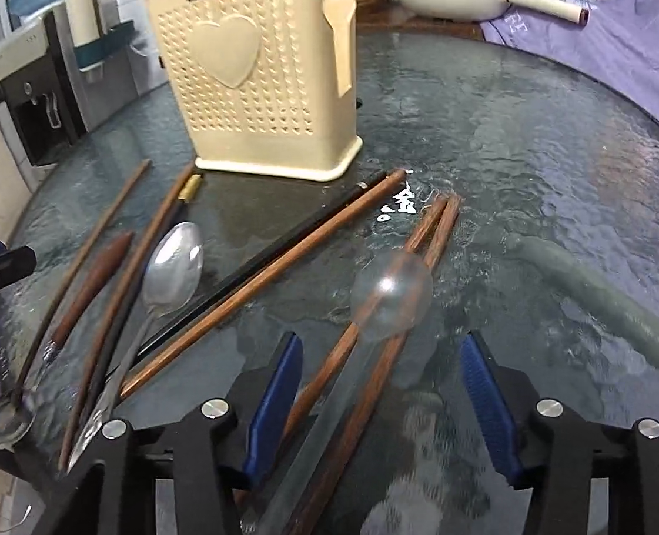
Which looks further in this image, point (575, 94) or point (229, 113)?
point (575, 94)

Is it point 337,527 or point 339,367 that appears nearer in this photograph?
point 337,527

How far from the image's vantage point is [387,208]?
8.66 inches

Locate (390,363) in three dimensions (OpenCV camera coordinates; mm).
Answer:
(25, 40, 147)

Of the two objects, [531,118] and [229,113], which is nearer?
[229,113]

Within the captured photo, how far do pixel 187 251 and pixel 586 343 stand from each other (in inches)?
8.33

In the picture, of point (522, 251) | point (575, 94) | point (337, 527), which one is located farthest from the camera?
point (575, 94)

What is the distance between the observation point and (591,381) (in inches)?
4.92

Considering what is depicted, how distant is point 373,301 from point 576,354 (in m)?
0.100

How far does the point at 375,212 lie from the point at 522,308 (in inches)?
4.11

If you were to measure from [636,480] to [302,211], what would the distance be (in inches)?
8.51

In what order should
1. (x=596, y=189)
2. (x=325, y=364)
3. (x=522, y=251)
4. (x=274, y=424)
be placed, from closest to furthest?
1. (x=274, y=424)
2. (x=325, y=364)
3. (x=522, y=251)
4. (x=596, y=189)

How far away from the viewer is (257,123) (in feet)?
0.755

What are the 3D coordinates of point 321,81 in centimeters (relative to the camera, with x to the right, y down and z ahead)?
(-0.8, -10.9, 19.4)

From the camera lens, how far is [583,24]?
1.486 feet

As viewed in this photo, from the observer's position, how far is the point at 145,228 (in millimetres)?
242

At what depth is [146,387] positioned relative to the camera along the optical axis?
0.156m

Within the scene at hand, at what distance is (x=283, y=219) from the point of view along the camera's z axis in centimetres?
22.6

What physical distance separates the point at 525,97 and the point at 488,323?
0.307 m

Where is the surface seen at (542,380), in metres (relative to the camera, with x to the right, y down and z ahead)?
(0.091, 0.051, 0.132)

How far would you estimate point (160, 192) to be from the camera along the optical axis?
0.891ft

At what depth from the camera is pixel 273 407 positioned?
0.284ft

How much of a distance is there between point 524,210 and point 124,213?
29.8cm
